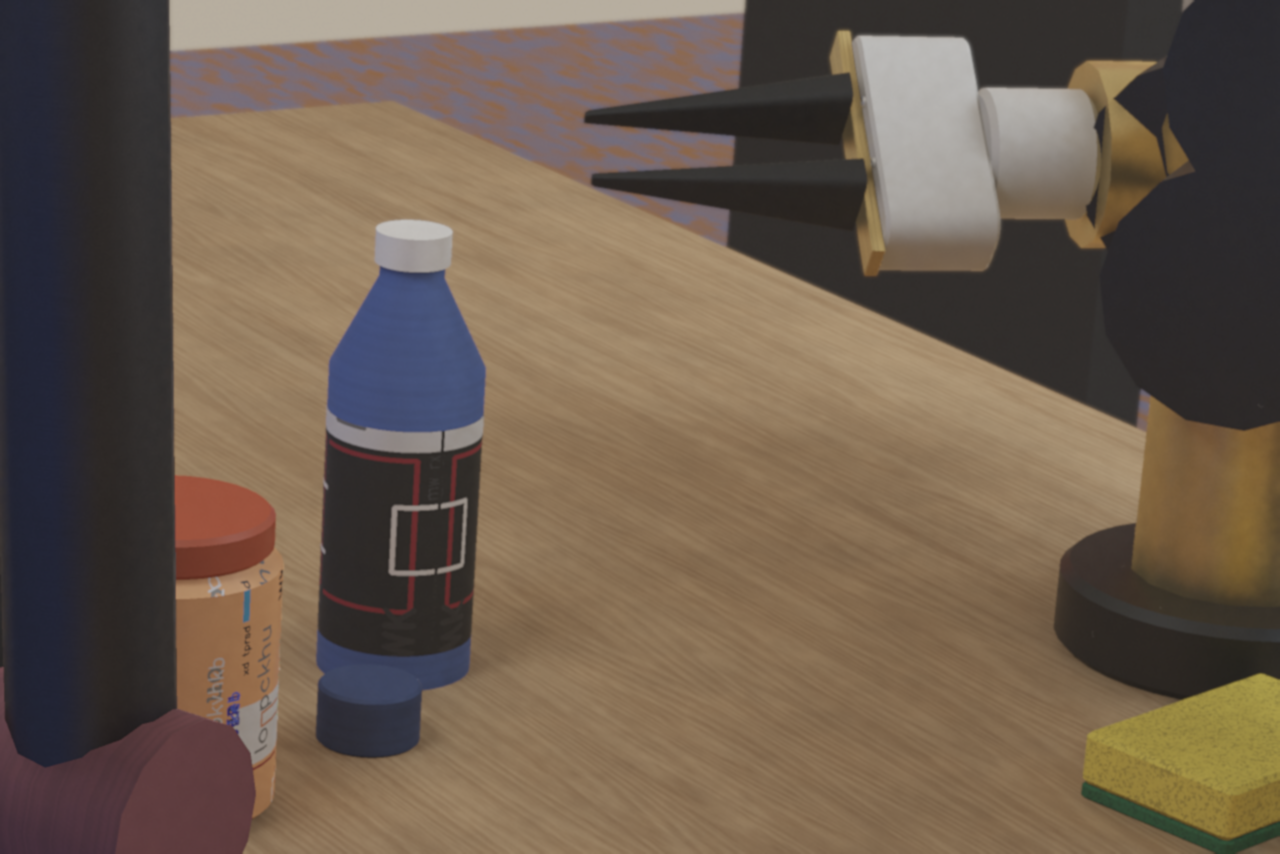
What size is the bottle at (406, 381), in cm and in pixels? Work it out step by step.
Actual size ≈ 17.8 cm
Opposite edges: (392, 666), (414, 220)
Size in the image = √((414 − 392)² + (666 − 220)²) = 447 px
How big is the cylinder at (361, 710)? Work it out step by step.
Actual size ≈ 3.9 cm
Opposite edges: (317, 708), (420, 713)
Size in the image = √((420 − 317)² + (713 − 708)²) = 103 px
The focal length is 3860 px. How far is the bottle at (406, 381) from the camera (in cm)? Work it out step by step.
Distance from the camera = focal length × actual size ÷ size in the image = 3860 × 17.8 ÷ 447 = 153.7 cm
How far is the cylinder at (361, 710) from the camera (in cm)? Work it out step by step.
Distance from the camera = focal length × actual size ÷ size in the image = 3860 × 3.9 ÷ 103 = 146.2 cm
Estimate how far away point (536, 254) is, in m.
2.193
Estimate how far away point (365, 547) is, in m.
1.522
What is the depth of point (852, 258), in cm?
419.6
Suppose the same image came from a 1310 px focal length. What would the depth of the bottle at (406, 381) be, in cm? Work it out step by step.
Distance from the camera = focal length × actual size ÷ size in the image = 1310 × 17.8 ÷ 447 = 52.2 cm
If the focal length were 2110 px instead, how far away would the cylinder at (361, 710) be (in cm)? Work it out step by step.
Distance from the camera = focal length × actual size ÷ size in the image = 2110 × 3.9 ÷ 103 = 79.9 cm
